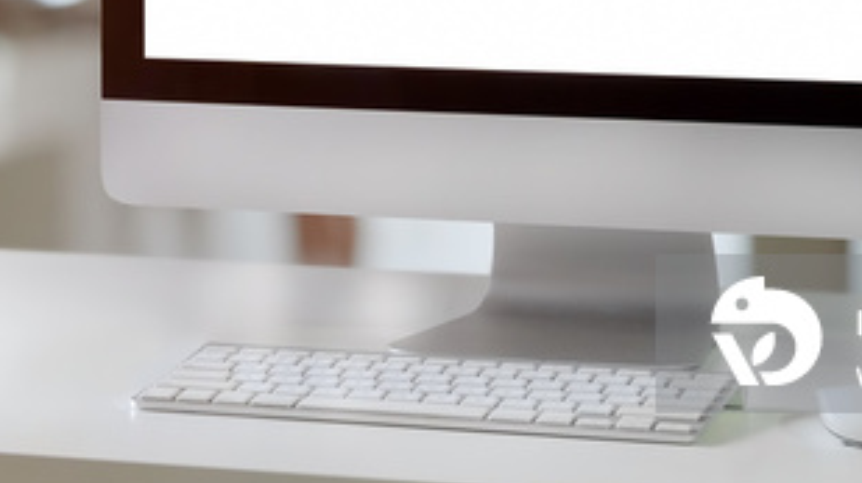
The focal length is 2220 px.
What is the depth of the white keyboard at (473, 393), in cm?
106.4
